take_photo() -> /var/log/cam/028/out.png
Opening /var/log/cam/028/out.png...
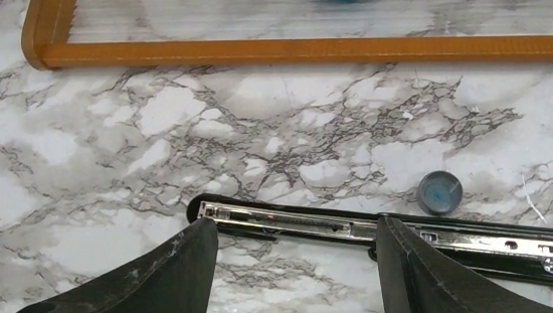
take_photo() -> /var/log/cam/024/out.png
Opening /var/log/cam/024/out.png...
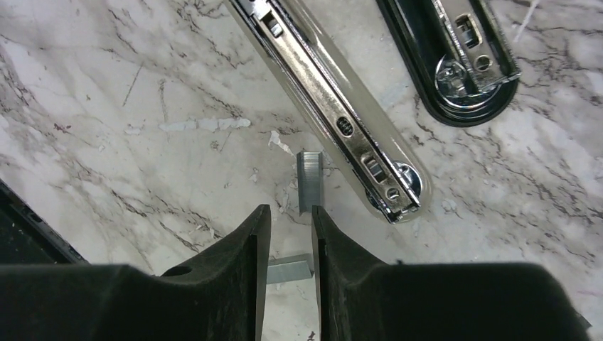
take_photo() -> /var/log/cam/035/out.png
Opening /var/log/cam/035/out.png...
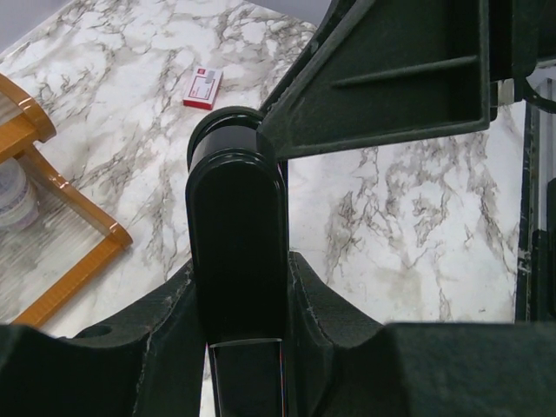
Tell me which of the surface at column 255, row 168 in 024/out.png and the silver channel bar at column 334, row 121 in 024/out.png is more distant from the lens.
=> the surface at column 255, row 168 in 024/out.png
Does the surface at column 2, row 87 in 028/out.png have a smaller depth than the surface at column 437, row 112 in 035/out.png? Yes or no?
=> no
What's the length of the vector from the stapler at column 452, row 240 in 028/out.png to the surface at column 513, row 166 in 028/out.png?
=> roughly 8.8 centimetres
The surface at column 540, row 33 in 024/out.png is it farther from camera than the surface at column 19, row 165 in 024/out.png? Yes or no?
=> no
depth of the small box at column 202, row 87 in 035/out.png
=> roughly 50.3 centimetres
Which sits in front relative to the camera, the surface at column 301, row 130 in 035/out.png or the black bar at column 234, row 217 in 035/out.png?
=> the black bar at column 234, row 217 in 035/out.png
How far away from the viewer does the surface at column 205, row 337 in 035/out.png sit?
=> roughly 11.8 centimetres
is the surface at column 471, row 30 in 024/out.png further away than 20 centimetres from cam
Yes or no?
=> no
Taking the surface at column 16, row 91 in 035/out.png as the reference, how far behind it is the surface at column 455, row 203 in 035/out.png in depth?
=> roughly 22.2 centimetres
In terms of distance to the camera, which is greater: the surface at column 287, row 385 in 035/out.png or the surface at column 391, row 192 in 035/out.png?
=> the surface at column 391, row 192 in 035/out.png
